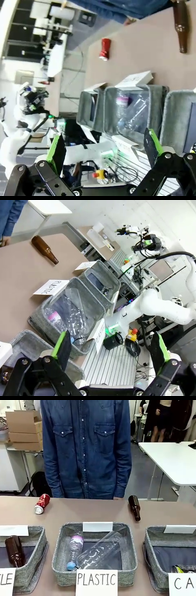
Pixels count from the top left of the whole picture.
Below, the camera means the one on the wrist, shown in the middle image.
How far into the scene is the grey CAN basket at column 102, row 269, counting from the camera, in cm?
The depth is 92.3 cm.

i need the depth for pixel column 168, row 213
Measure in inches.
Depth: 93.6 in.

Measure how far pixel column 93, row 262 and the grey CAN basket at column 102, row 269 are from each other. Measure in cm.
~7.8 cm

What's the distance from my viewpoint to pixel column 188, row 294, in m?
Looks like 3.086 m.

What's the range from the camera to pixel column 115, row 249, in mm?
2300 mm, roughly.

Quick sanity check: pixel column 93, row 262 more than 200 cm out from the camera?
no

